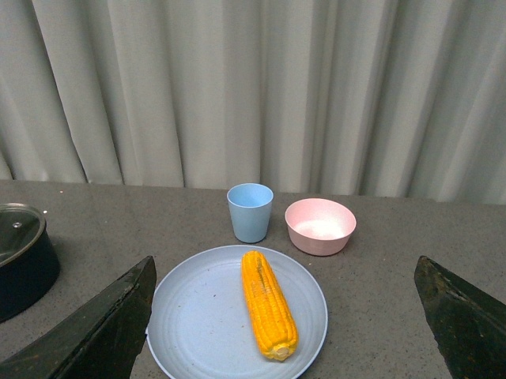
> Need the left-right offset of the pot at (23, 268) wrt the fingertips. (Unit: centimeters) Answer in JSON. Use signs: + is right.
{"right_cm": -30.9}
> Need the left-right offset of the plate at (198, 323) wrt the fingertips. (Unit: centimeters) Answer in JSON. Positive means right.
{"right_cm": -8.0}
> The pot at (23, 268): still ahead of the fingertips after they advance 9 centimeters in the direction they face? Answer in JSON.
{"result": true}
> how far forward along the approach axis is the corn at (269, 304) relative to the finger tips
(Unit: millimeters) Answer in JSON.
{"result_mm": 181}
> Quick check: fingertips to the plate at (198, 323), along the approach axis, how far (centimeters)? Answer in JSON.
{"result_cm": 19.1}
